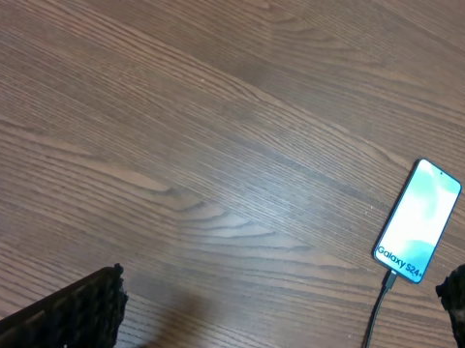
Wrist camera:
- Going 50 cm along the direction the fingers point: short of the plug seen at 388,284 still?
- no
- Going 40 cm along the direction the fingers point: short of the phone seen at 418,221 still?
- no
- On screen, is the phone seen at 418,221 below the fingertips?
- No.
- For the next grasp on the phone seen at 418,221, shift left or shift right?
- Hmm, right.
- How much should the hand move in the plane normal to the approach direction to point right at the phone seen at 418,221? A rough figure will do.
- Move the gripper 19 cm to the right and 17 cm down.
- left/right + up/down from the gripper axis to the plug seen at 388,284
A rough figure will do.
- Aligning the claw with the plug seen at 388,284 in the end effector's frame takes 15 cm to the right and 23 cm down.
